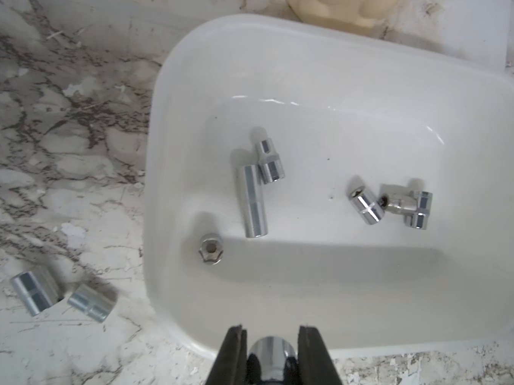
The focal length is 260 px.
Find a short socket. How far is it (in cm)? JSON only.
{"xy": [270, 161], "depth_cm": 18.2}
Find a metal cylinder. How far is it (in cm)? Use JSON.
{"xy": [249, 175], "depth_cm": 18.1}
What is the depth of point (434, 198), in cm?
22.9
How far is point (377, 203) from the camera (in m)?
0.201
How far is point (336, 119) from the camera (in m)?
0.205
